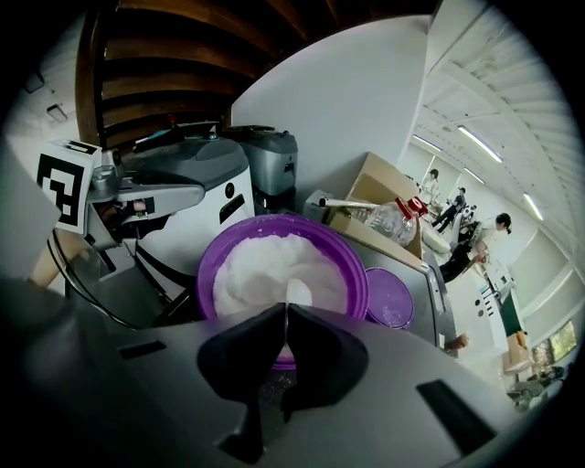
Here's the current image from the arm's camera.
Could you estimate how far the bowl at [274, 256] is from the camera? (Unit: cm)
=> About 17.2 cm
Depth to pixel [386, 175], please. (Unit: cm)
=> About 88.4 cm
Which is farther out, pixel [261, 202] or pixel [178, 228]?
=> Pixel [261, 202]
How far does pixel [162, 264] lie from the point of view of this shot? (Unit: cm)
=> About 35.6 cm
camera to pixel [301, 176] distance pls
(Unit: cm)
=> About 131.4 cm
distance camera pixel [317, 249]
(Unit: cm)
=> About 18.6 cm
Could you estimate how far pixel [212, 260] is from the camera? (Unit: cm)
=> About 13.5 cm
